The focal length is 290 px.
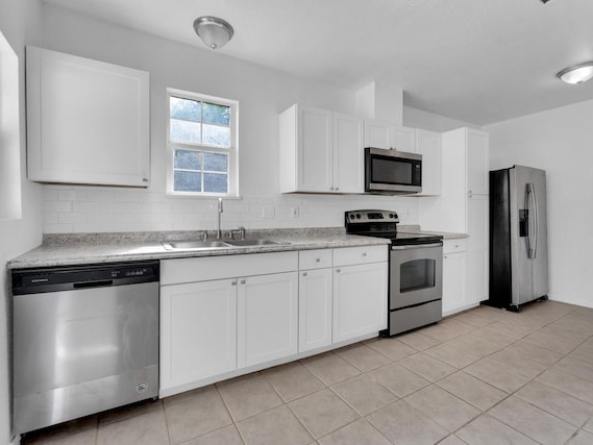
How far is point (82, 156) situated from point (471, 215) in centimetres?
389

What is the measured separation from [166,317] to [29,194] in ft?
3.64

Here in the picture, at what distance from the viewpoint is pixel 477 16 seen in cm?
214

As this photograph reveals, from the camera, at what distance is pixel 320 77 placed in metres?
3.12

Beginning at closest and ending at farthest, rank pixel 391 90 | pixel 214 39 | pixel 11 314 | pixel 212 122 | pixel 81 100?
pixel 11 314 < pixel 81 100 < pixel 214 39 < pixel 212 122 < pixel 391 90

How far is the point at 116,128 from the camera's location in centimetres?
198

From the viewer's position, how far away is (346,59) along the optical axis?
2.78 meters

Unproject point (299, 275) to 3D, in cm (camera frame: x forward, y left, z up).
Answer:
(228, -3, -41)

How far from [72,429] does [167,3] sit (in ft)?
8.92

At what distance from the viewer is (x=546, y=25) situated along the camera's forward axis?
2233 millimetres

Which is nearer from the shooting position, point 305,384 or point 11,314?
point 11,314

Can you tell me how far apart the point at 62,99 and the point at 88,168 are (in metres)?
0.44

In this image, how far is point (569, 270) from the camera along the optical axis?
3.88 metres

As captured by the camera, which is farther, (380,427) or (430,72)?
(430,72)

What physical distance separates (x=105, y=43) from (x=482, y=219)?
13.9 feet

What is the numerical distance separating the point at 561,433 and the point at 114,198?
10.6 feet

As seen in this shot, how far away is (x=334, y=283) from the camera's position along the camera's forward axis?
96.7 inches

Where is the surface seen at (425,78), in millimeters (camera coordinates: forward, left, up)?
(3162, -1394, 1549)

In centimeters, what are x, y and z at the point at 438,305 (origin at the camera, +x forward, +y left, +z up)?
(312, -151, -89)

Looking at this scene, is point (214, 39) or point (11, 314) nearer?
point (11, 314)

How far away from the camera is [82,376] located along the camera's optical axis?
1.62m

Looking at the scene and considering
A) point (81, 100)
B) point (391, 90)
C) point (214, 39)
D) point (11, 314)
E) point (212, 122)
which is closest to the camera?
point (11, 314)

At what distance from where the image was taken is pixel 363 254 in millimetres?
2616
